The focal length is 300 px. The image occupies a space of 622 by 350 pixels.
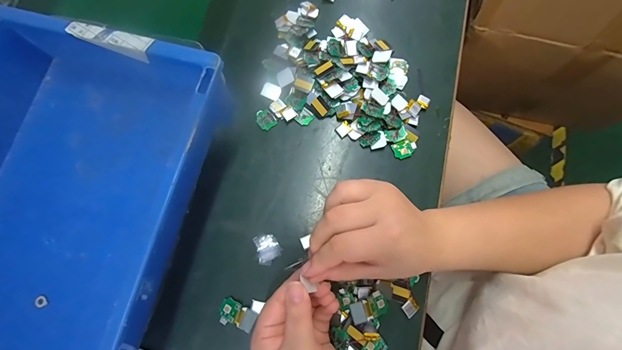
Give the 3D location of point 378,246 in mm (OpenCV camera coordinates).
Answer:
(51, 53, 225)

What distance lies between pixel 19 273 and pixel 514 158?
1.978 ft

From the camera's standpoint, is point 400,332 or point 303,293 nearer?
point 303,293

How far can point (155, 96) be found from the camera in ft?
0.955

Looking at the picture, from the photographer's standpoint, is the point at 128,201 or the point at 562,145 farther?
the point at 562,145

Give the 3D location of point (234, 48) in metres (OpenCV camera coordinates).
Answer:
(-0.098, -0.161, 0.385)

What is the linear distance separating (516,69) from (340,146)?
14.23 inches

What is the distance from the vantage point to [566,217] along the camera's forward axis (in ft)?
0.943

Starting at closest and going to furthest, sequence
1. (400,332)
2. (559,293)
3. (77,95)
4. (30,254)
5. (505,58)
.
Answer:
1. (559,293)
2. (30,254)
3. (77,95)
4. (400,332)
5. (505,58)

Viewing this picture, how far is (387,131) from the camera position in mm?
352

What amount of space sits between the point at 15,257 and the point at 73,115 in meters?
0.137

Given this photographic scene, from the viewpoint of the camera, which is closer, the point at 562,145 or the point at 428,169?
the point at 428,169

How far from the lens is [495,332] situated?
23.3 cm

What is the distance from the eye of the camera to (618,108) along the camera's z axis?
1.749 ft

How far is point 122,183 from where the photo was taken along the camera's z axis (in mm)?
276

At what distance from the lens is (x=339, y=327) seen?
30.8 cm

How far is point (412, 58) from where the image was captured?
377 millimetres

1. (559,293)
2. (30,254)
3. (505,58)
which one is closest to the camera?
(559,293)

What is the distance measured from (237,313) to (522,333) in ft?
0.817

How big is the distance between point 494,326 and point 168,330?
1.001 ft

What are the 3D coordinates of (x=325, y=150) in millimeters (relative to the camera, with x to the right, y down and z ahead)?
(17, -29, 359)

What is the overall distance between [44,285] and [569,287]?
0.422 m

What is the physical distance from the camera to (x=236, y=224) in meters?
0.336
